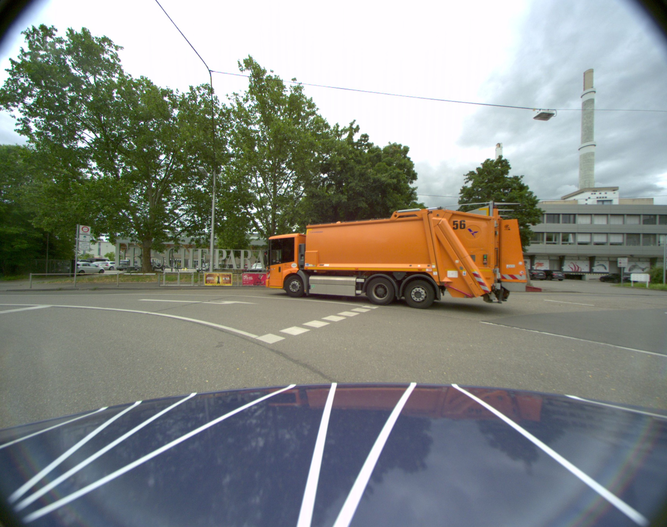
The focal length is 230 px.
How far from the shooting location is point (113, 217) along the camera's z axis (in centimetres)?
1611

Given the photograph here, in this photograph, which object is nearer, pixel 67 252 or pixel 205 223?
pixel 205 223

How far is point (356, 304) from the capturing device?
960cm

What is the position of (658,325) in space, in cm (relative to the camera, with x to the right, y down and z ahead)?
(934, 171, 676)

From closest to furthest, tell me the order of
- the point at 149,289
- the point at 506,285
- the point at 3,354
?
the point at 3,354, the point at 506,285, the point at 149,289

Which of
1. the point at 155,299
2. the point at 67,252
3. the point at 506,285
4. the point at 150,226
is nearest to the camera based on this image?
the point at 506,285

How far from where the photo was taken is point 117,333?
542cm

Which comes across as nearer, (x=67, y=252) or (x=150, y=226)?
(x=150, y=226)

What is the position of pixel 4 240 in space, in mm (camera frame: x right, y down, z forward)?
(-31933, -2449, 22660)

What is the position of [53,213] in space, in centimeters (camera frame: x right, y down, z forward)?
(-1948, -365, 1624)

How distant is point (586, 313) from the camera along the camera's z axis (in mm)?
8376

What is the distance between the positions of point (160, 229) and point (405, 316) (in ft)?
85.5

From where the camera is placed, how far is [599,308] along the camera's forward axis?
9.51m

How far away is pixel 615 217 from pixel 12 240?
79424 millimetres

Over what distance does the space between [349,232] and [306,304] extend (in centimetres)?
332

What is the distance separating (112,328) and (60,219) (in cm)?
1794

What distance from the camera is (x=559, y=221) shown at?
39184mm

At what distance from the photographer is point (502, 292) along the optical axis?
21.8ft

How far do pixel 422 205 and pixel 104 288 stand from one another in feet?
82.7

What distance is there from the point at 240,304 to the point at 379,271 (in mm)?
5531

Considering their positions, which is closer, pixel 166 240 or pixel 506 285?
pixel 506 285

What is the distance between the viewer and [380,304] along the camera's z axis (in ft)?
31.6

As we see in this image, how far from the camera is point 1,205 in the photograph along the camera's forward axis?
68.7 ft
